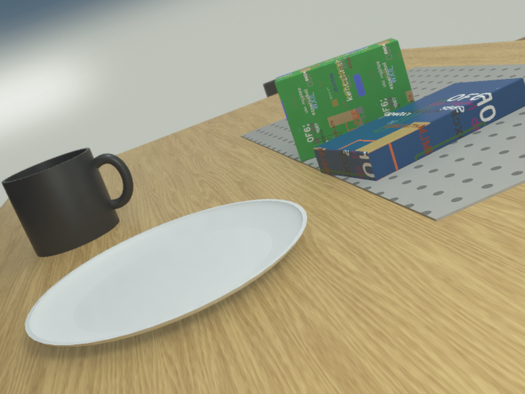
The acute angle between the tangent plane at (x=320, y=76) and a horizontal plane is 90°.
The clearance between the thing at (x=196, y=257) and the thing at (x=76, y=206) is 10.3 cm.
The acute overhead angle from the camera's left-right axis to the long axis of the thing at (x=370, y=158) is 26°.
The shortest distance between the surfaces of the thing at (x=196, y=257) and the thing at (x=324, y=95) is 12.2 cm.
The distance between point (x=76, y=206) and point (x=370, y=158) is 27.9 cm.
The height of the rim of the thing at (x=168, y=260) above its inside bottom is 1.0 cm.
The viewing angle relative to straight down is 75°.
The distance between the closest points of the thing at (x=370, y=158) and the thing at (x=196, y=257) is 6.5 cm.
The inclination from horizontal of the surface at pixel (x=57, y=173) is 90°.
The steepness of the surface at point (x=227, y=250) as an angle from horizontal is 0°.
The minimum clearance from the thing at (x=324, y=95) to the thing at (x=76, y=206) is 16.0 cm.
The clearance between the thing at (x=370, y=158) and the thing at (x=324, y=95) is 0.6 cm.
